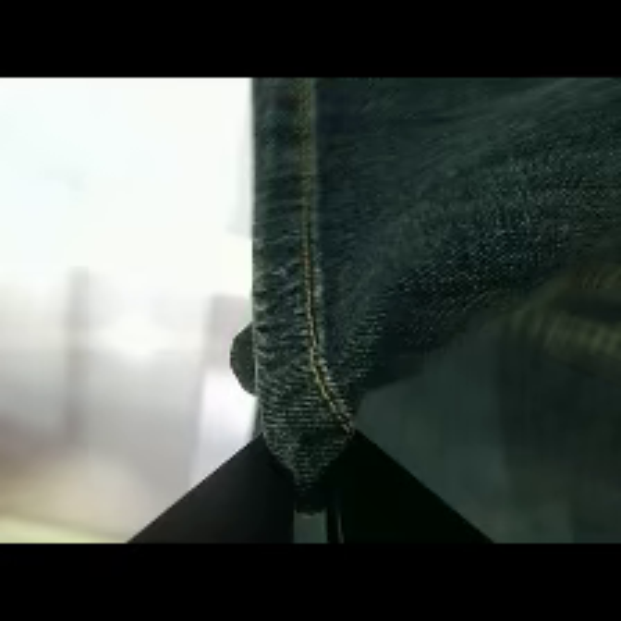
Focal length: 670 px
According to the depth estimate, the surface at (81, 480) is 39.0 centimeters from the camera.
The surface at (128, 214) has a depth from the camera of 30.7 centimeters.
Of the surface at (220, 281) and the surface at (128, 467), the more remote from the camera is the surface at (128, 467).
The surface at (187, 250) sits 30.8 centimeters from the camera.
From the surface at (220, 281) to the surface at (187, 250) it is 2.1 centimeters.
